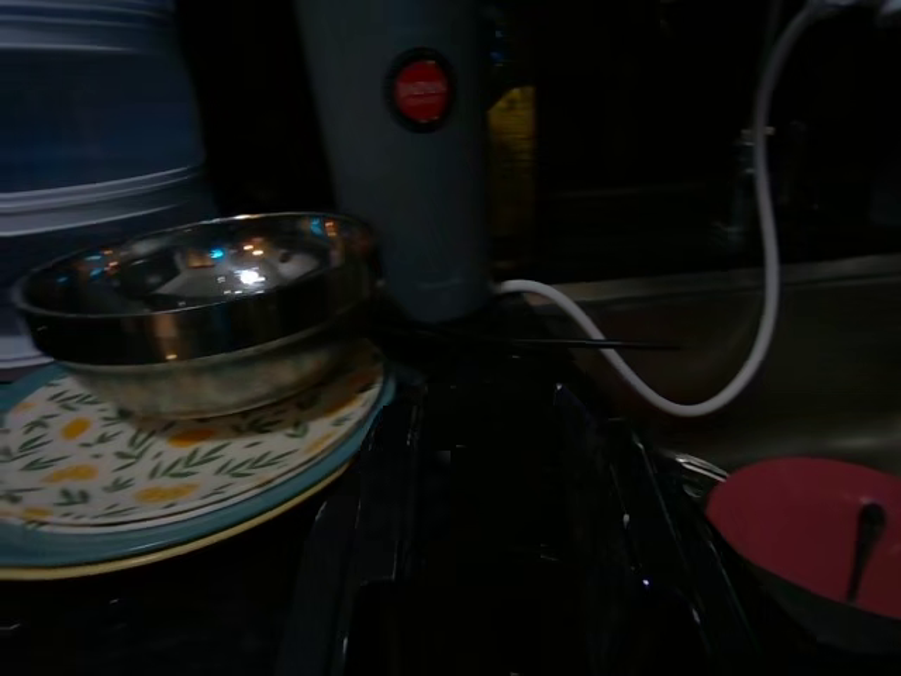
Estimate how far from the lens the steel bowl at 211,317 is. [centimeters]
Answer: 22.7
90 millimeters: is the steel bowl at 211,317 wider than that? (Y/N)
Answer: Y
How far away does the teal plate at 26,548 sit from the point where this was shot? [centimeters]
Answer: 20.1
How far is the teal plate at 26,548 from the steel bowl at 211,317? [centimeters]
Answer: 10.6
